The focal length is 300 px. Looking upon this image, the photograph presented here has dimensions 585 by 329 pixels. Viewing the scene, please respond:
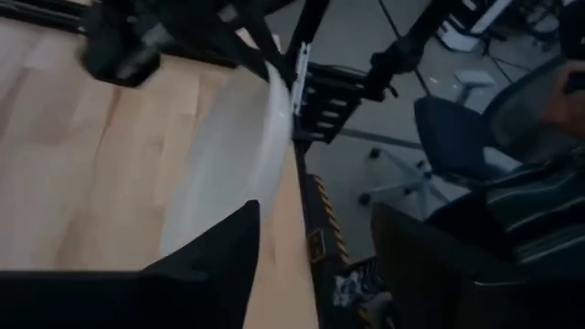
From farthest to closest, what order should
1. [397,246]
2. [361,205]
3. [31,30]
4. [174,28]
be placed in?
[361,205] → [31,30] → [174,28] → [397,246]

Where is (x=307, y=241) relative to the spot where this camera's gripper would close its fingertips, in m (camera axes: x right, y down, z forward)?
(0.011, 0.102, 0.376)

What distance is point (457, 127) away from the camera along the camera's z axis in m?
1.482

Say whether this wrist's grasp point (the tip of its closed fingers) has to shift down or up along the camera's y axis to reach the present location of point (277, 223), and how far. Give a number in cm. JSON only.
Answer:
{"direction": "down", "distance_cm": 7.4}

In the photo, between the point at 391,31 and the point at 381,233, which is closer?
the point at 381,233

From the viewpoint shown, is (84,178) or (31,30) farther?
(31,30)

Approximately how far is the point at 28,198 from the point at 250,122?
35.0 centimetres

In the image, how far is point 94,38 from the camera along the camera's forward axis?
19.0cm

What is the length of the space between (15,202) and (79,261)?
11.7cm

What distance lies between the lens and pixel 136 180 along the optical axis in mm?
449

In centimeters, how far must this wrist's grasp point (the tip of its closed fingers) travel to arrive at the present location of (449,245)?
4.6

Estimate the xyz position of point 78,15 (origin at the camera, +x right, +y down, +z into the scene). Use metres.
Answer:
(-0.436, -0.307, 0.590)

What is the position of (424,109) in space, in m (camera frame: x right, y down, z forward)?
(0.676, -0.304, 1.535)

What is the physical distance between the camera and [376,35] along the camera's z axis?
10.655 feet

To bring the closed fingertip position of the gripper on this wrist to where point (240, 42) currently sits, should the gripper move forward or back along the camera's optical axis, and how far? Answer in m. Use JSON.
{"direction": "forward", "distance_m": 0.090}

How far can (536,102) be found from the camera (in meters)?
1.395

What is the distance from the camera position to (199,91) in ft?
1.981

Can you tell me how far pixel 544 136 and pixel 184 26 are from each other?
1659 mm

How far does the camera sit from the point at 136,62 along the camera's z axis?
211 millimetres

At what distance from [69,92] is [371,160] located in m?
1.763

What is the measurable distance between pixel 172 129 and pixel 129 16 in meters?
0.347

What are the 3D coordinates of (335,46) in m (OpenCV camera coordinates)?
(0.388, -1.142, 2.776)

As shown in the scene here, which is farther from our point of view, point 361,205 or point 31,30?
point 361,205

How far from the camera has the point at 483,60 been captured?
13.474 feet

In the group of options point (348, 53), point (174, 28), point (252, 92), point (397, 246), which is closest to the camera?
point (397, 246)

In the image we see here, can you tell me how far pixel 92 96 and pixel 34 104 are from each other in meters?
0.080

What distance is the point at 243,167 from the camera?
0.235 metres
